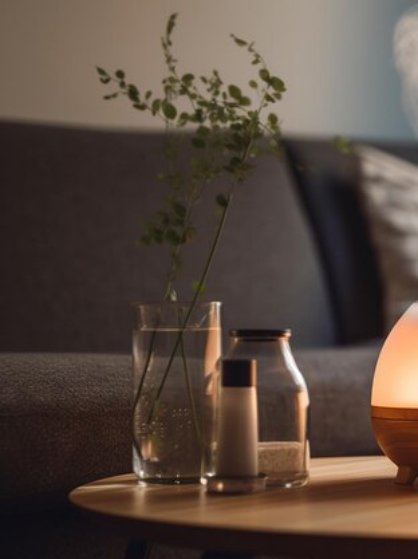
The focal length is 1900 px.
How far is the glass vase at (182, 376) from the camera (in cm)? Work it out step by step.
Opposite edges: (177, 302), (177, 482)
Real span ~ 14.8 cm
Span in the image = 482 - 302 = 180 px
Distance from the camera = focal length * real span / span in the image = 1900 * 14.8 / 180 = 156.2 cm
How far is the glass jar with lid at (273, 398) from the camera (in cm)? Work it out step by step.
Opposite edges: (253, 329), (300, 485)
Real span ~ 13.2 cm
Span in the image = sqrt((300 - 253)**2 + (485 - 329)**2) = 163 px
Distance from the camera = focal length * real span / span in the image = 1900 * 13.2 / 163 = 153.9 cm
